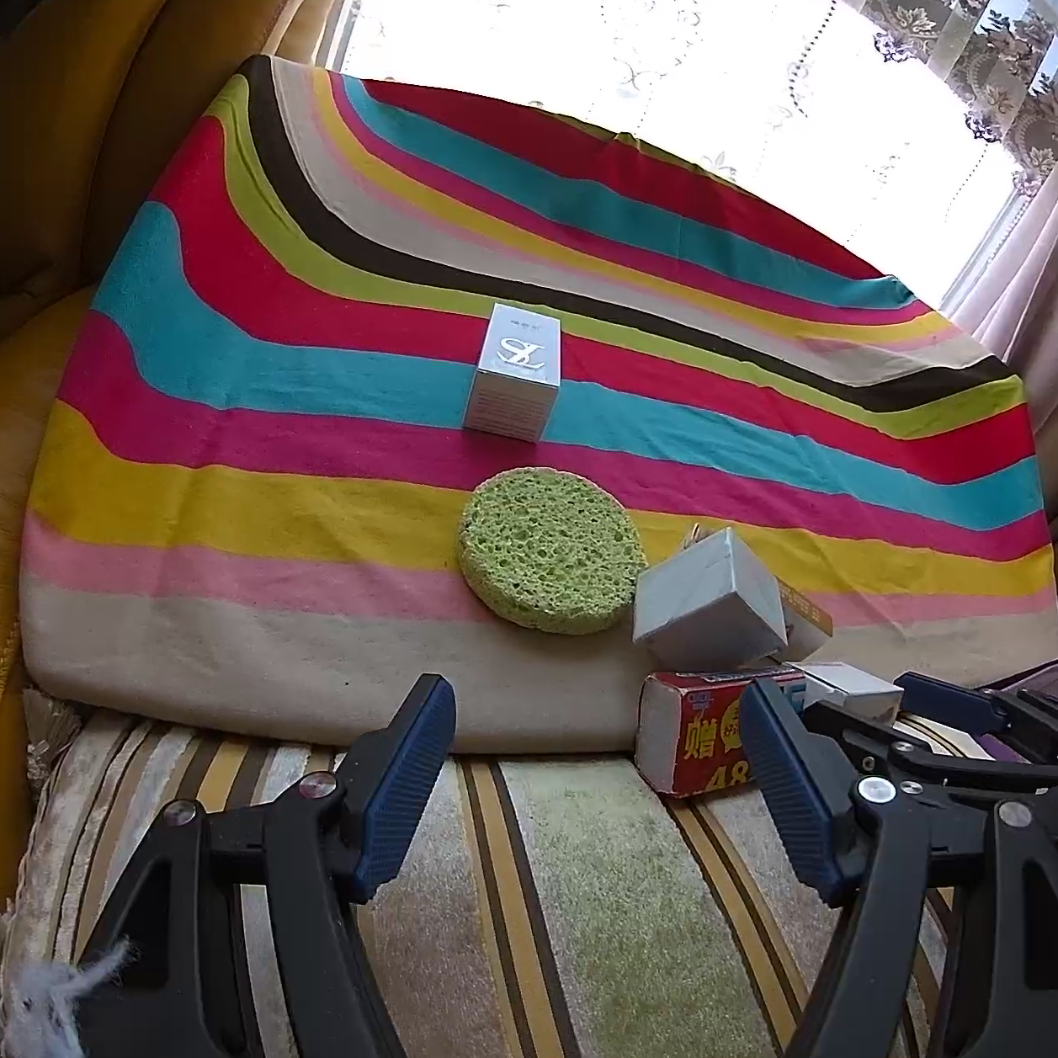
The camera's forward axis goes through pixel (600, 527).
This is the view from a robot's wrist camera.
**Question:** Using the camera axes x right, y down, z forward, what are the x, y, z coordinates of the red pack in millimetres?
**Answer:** (30, 65, 155)

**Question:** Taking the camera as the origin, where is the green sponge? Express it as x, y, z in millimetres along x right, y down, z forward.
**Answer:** (-17, 2, 200)

